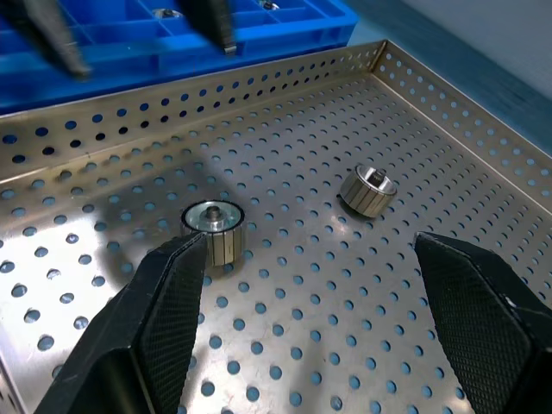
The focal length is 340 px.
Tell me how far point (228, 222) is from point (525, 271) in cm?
23.8

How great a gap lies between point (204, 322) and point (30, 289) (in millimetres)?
82

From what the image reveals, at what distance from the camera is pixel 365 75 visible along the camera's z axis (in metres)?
0.390

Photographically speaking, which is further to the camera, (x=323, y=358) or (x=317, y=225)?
(x=317, y=225)

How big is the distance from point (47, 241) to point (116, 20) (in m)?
0.208

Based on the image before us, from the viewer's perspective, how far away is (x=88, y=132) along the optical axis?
0.202 meters

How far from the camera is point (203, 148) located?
245 millimetres

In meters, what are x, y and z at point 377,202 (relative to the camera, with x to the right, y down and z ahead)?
(0.072, -0.005, 0.230)

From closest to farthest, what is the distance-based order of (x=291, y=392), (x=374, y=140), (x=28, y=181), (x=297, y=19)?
(x=291, y=392) < (x=28, y=181) < (x=374, y=140) < (x=297, y=19)

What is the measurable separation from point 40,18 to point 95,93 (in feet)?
0.353

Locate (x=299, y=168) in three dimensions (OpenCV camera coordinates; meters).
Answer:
(0.021, -0.031, 0.260)

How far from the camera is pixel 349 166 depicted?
0.280 metres

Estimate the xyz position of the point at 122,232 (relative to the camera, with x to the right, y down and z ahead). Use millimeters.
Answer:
(-83, 13, 187)

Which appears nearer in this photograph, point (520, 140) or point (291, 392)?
point (291, 392)

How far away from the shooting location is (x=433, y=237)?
0.093 metres

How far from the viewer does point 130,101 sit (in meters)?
0.206

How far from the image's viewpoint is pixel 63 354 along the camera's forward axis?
0.473 feet

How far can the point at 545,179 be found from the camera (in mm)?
324

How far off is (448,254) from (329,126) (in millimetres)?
239

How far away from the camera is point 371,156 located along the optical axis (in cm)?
29.6

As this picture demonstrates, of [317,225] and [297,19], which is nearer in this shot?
[317,225]

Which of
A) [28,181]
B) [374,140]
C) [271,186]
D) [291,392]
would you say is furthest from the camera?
[374,140]

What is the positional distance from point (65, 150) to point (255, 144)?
0.128 meters
